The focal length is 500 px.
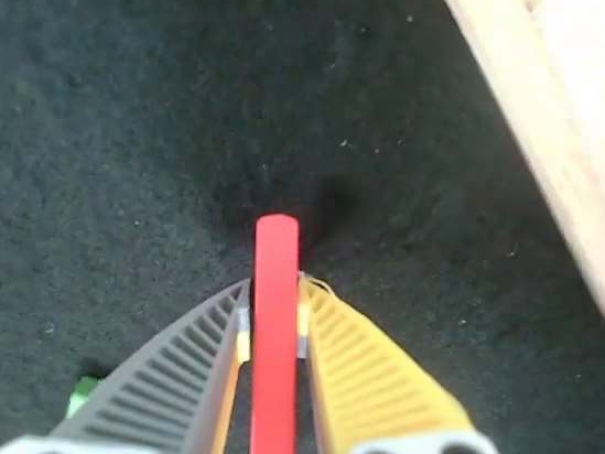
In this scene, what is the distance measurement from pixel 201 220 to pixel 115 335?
4.4 centimetres

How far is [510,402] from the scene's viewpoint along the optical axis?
15.6 centimetres

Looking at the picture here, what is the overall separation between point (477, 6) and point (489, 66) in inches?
0.57

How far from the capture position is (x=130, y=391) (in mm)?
88

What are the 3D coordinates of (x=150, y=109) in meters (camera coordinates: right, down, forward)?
(-0.034, -0.026, 0.111)

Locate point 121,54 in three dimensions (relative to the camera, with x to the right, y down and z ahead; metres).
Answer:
(-0.038, -0.037, 0.105)

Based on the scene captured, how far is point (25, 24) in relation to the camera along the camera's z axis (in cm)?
10.2

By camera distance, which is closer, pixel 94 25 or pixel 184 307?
pixel 94 25

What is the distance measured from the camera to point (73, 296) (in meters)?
0.133

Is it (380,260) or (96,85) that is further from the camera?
(380,260)

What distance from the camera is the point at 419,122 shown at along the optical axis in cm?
11.9

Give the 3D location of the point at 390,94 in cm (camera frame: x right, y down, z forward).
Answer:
(2.0, -3.1, 11.5)

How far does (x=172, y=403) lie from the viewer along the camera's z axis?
86 millimetres

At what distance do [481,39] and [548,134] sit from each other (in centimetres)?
2.7

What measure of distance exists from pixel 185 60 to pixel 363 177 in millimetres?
48

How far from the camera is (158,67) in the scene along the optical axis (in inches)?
4.22

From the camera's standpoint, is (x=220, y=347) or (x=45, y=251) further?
(x=45, y=251)

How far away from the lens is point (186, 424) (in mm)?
83

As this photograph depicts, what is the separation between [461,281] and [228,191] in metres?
0.066

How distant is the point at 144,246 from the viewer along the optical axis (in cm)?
12.7

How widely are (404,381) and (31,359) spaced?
108 mm
